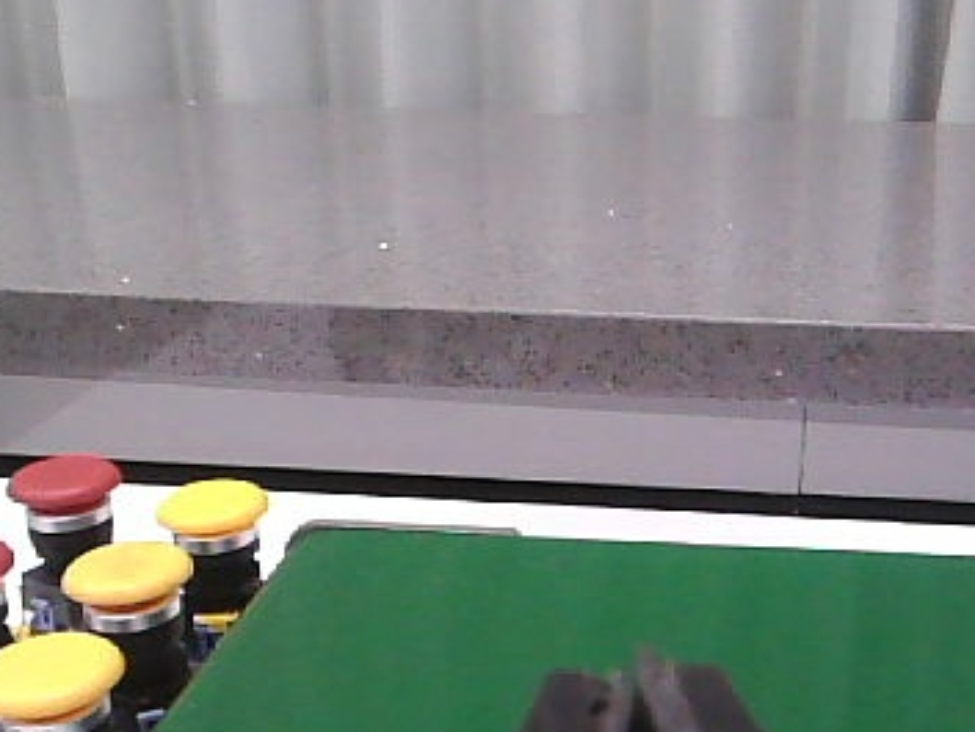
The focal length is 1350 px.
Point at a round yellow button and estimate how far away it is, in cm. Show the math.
Position in the image: (208, 509)
Edge pixels: (158, 508), (266, 508)
Apparent size = 266 - 158 = 108 px
Physical size ≈ 3.7 cm
Depth = focal length × physical size / apparent size = 1350 × 3.7 / 108 = 46.2 cm
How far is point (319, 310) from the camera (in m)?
0.63
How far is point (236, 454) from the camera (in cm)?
66.9
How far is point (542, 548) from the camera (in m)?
0.45
